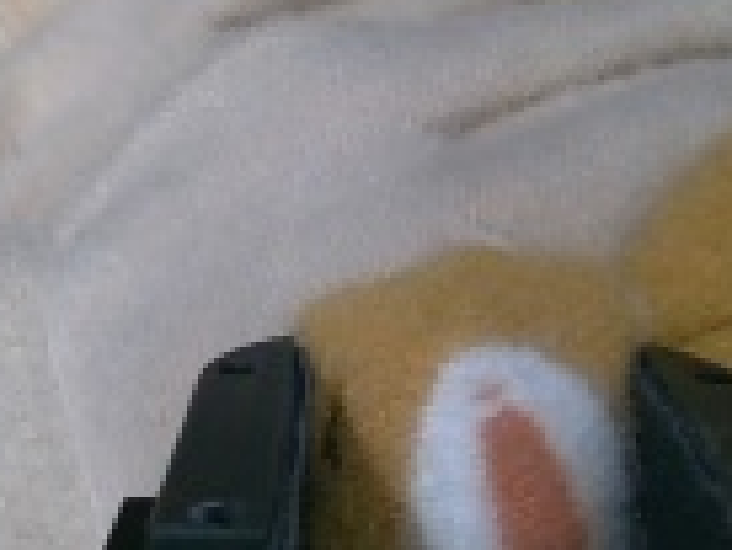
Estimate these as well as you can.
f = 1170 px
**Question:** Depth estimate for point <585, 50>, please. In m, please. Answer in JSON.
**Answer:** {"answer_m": 0.121}

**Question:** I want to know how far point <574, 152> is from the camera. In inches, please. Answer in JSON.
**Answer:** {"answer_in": 4.1}

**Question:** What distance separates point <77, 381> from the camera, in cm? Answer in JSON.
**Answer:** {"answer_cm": 11.0}

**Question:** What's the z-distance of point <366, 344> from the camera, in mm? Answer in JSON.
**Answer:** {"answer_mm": 87}

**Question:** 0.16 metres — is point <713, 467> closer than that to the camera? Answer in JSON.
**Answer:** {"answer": true}

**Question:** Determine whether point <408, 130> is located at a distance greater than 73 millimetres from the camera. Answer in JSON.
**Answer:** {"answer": true}

